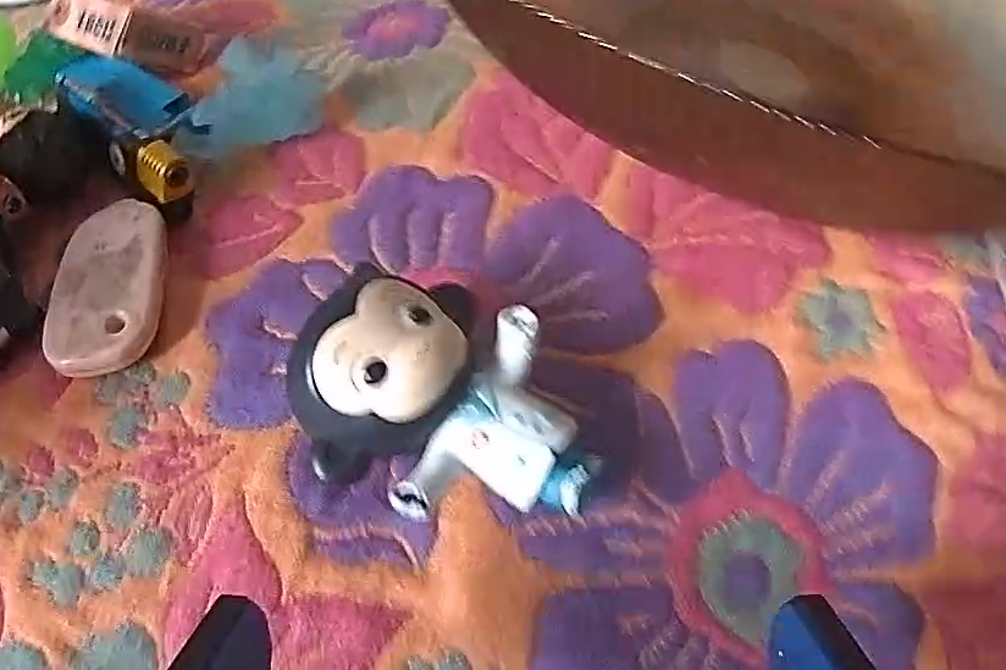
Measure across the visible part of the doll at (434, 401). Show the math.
Physical span ~ 5.9 cm
Endpoints: (288, 370), (575, 432)
Apparent span = sqrt((575 - 288)**2 + (432 - 370)**2) = 294 px
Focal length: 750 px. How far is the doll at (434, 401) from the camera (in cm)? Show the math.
Depth = focal length * physical span / apparent span = 750 * 5.9 / 294 = 15.1 cm
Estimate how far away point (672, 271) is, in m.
0.202
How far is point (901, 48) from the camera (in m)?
0.269
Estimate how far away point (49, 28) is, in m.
0.218
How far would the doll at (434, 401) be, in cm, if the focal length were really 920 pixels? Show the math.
Depth = focal length * physical span / apparent span = 920 * 5.9 / 294 = 18.5 cm
